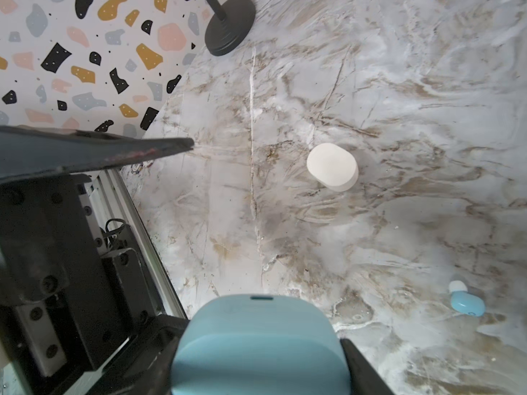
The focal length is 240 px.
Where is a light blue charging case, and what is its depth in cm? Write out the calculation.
Position in the image: (261, 372)
Edge pixels: (172, 363), (346, 363)
Span in pixels = 346 - 172 = 174 px
True span ~ 5.4 cm
Depth = focal length * true span / span in pixels = 240 * 5.4 / 174 = 7.4 cm
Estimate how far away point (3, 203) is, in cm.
10.0
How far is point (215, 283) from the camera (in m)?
0.340
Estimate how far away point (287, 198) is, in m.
0.315
